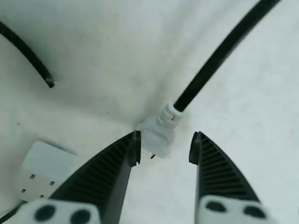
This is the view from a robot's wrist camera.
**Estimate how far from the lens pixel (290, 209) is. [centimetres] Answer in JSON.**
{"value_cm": 18.6}

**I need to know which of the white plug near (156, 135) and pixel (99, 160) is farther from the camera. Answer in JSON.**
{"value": "white plug near (156, 135)"}

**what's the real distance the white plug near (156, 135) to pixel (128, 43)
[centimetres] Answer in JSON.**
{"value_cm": 5.5}

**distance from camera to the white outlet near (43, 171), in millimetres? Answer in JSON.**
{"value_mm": 149}

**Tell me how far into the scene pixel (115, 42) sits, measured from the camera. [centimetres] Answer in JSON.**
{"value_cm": 9.8}

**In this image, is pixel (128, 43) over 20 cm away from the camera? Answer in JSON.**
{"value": false}

